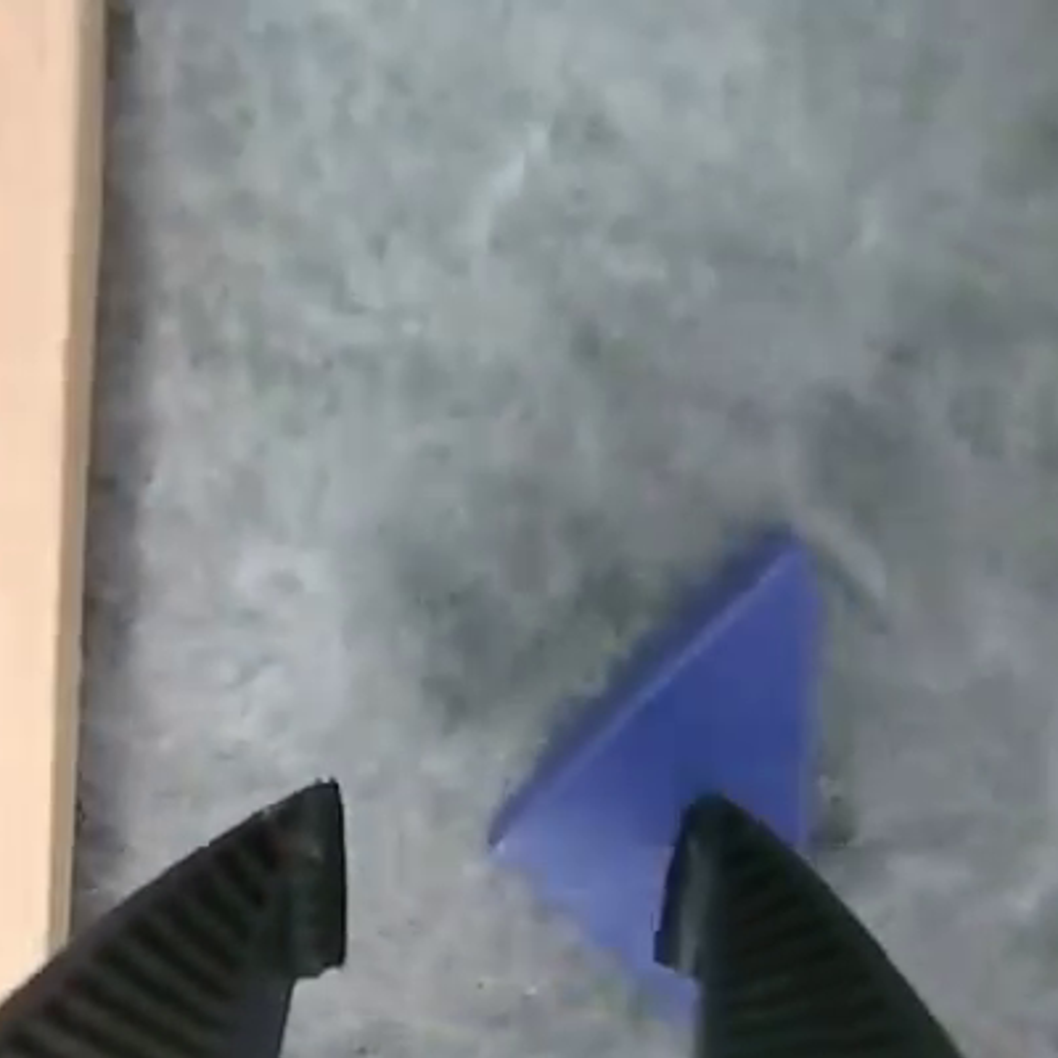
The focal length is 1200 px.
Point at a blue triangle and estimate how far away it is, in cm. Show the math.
Position in the image: (712, 712)
Edges: (580, 927), (819, 659)
Size in pixels = sqrt((819 - 580)^2 + (927 - 659)^2) = 359 px
Actual size ≈ 4.1 cm
Depth = focal length * actual size / size in pixels = 1200 * 4.1 / 359 = 13.7 cm
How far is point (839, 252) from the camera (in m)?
0.113
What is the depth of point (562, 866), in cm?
13.5
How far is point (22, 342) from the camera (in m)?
0.110
